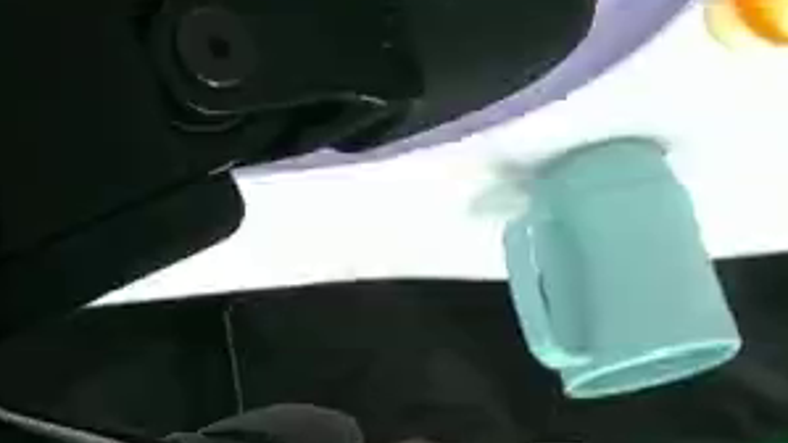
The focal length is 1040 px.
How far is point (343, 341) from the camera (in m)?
0.876
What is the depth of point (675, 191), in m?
0.451
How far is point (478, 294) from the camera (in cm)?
94.7
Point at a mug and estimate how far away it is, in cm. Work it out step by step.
Location: (618, 301)
Endpoints: (514, 308), (699, 239)
Size in pixels = √((699 - 514)² + (308 - 239)²) = 197 px
Actual size ≈ 8.5 cm
Distance = focal length · actual size / size in pixels = 1040 · 8.5 / 197 = 44.9 cm
